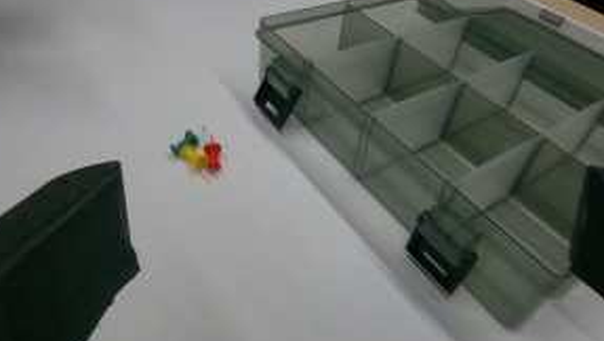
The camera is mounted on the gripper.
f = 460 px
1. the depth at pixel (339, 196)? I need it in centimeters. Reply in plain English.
Pixel (339, 196) is at a depth of 22.3 centimeters.
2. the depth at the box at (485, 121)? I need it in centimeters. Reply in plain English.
The box at (485, 121) is at a depth of 22.5 centimeters.
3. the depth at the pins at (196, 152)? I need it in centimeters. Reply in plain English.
The pins at (196, 152) is at a depth of 23.0 centimeters.
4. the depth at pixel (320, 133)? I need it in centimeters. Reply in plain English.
Pixel (320, 133) is at a depth of 24.3 centimeters.
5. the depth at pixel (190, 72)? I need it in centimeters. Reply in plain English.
Pixel (190, 72) is at a depth of 28.4 centimeters.
